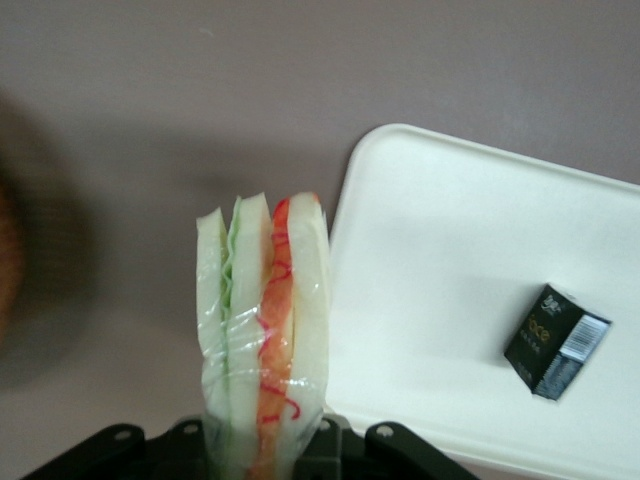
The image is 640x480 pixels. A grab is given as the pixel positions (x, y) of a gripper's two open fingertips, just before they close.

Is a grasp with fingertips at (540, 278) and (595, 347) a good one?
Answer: Yes

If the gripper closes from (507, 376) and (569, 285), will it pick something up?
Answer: Yes

